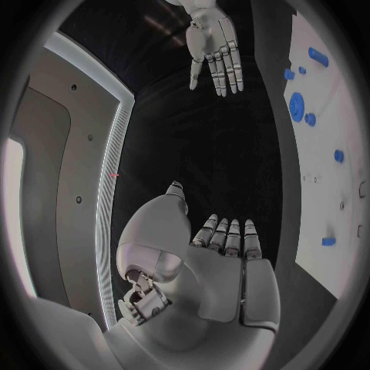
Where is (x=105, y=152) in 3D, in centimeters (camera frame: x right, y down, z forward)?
(-105.1, -34.5, 109.6)

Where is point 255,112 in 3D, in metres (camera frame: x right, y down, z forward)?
(0.448, -0.390, 0.552)

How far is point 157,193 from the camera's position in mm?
825

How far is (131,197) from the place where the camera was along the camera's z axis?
0.99 meters

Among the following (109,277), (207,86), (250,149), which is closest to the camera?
(250,149)

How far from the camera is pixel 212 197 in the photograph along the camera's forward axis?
622 mm

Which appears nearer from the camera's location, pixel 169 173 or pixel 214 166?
pixel 214 166

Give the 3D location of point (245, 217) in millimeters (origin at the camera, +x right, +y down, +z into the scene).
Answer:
(316, 139, 513)

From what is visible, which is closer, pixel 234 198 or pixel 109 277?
pixel 234 198

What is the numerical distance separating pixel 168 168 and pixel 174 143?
0.17m

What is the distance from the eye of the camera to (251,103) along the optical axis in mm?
567

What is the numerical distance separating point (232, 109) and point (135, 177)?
3.247 ft

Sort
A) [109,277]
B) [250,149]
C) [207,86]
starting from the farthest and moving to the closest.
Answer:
[109,277] > [207,86] > [250,149]

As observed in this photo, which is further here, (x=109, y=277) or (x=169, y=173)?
(x=109, y=277)

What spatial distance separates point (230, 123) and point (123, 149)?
1296 millimetres

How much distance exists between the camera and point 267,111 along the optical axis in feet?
1.66

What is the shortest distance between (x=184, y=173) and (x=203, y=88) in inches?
25.42

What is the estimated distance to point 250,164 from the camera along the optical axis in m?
0.54

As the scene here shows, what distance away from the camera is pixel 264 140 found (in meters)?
0.51

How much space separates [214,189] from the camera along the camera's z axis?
625 mm

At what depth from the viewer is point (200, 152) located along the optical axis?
2.301 ft

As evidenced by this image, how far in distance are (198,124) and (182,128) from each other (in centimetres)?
13.4

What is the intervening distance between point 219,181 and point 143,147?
81.2cm
